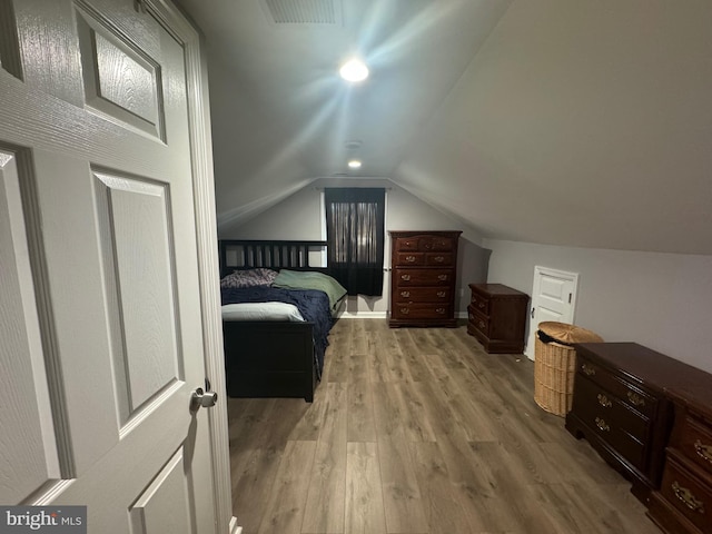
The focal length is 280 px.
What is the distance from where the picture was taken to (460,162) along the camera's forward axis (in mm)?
2201

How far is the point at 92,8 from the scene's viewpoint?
0.56 m

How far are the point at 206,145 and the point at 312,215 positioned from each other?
3.41 metres

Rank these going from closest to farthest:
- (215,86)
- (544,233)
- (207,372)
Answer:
1. (207,372)
2. (215,86)
3. (544,233)

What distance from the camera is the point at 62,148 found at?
48 centimetres

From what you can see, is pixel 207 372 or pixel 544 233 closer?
pixel 207 372

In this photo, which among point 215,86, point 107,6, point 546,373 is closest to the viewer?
point 107,6

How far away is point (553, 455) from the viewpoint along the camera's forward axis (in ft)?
5.90

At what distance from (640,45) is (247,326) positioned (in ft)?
8.48

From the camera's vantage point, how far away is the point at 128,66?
2.14 feet

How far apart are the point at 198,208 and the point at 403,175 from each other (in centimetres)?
305

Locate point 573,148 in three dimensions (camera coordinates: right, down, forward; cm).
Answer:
(105, -57, 135)

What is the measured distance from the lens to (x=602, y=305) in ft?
7.47

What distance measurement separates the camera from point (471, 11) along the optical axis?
975 millimetres

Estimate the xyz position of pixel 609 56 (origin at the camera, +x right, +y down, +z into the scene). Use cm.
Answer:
(82, -69, 92)

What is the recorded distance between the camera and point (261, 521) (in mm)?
1395

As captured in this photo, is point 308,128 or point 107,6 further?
point 308,128

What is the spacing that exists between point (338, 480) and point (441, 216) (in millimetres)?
3734

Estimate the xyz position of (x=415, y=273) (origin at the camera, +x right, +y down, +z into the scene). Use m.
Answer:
(0.84, 0.09, 3.97)

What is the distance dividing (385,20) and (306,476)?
7.38 ft

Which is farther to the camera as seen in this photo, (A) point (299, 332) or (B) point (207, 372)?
(A) point (299, 332)

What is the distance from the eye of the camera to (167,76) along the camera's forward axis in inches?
31.2

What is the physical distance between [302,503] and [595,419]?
6.10 ft
